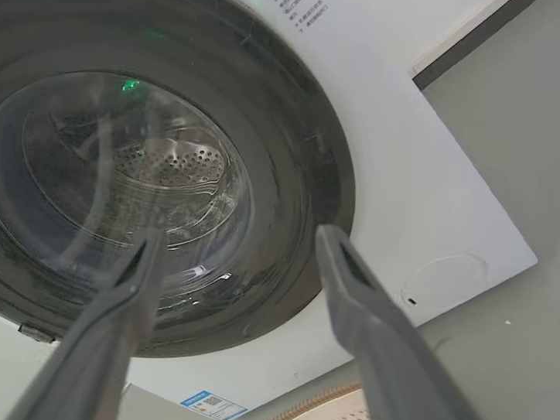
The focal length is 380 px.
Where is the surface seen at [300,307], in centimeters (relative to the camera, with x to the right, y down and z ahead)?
(2.4, 12.1, 47.7)

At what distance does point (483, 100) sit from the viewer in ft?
2.807

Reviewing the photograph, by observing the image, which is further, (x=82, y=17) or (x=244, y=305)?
(x=244, y=305)

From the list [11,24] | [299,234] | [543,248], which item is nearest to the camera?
[11,24]

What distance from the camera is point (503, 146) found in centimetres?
74.5

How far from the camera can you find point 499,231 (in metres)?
0.505

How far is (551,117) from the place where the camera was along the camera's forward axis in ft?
2.334

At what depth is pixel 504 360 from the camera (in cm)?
52.7

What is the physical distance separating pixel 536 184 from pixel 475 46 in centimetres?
48.4

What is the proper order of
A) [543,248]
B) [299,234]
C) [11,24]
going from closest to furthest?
[11,24], [299,234], [543,248]

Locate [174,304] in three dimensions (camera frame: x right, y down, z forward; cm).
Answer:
(-14.3, 12.7, 50.0)

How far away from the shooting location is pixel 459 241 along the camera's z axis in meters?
0.505

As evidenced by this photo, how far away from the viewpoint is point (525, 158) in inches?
27.46

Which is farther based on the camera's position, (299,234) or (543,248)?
(543,248)

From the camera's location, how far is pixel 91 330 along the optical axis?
0.253 ft

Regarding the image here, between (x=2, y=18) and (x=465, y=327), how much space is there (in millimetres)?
666

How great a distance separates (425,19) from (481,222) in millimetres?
634

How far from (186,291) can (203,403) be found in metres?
0.292

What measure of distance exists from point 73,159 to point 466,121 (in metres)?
0.777

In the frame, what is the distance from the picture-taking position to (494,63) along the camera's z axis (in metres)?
0.898

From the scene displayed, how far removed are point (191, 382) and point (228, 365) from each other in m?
0.078

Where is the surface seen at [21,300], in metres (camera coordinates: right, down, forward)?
(-0.333, 0.117, 0.451)
